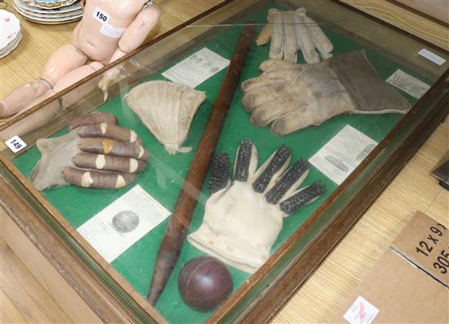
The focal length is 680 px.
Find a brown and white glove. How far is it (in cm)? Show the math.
Position in the image: (317, 92)
Edge pixels: (242, 100), (395, 89)
Apparent span = √((395 - 242)² + (100 - 89)²) = 153 px
Actual span ≈ 27.5 cm
Distance from the camera = focal length · actual span / apparent span = 680 · 27.5 / 153 = 122.2 cm
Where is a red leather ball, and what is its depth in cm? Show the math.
Position in the image: (204, 283)
Edge pixels: (187, 304), (221, 262)
Apparent span = √((221 - 187)² + (304 - 262)²) = 54 px
Actual span ≈ 7.3 cm
Distance from the camera = focal length · actual span / apparent span = 680 · 7.3 / 54 = 91.9 cm
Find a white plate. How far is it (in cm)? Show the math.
Position in the image: (47, 14)
Edge pixels: (15, 9), (82, 14)
Apparent span = √((82 - 15)² + (14 - 9)²) = 67 px
Actual span ≈ 14.5 cm
Distance from the camera = focal length · actual span / apparent span = 680 · 14.5 / 67 = 147.2 cm
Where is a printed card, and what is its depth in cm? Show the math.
Position in the image: (123, 223)
Edge pixels: (91, 244), (157, 201)
Apparent span = √((157 - 91)² + (244 - 201)²) = 79 px
Actual span ≈ 11.5 cm
Distance from the camera = focal length · actual span / apparent span = 680 · 11.5 / 79 = 99.0 cm
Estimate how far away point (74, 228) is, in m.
0.99
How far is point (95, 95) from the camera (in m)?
1.19
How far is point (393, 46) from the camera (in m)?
1.32
